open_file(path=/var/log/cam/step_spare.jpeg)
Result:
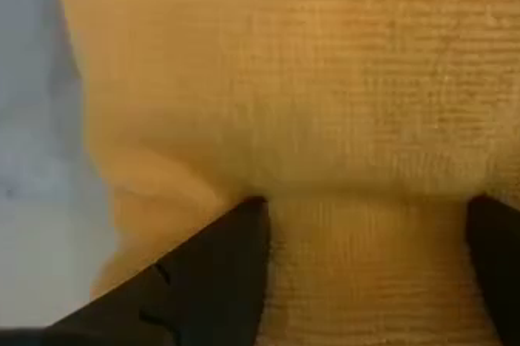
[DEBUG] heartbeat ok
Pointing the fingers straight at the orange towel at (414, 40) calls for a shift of 0.5 centimeters right and 3.9 centimeters up.
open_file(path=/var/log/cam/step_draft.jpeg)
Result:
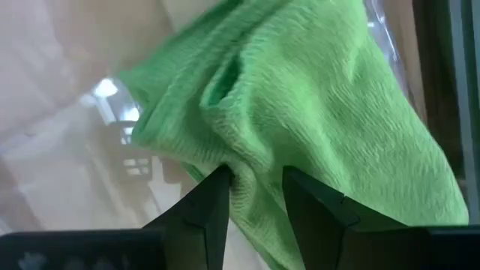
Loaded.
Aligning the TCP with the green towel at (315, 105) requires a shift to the right.
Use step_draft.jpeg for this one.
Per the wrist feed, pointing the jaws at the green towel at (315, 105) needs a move up.
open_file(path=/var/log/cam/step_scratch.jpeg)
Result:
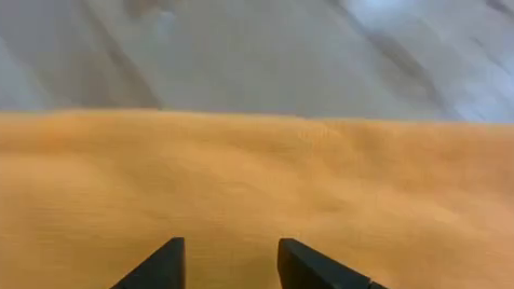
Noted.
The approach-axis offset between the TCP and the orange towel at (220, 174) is 3.4 centimeters.
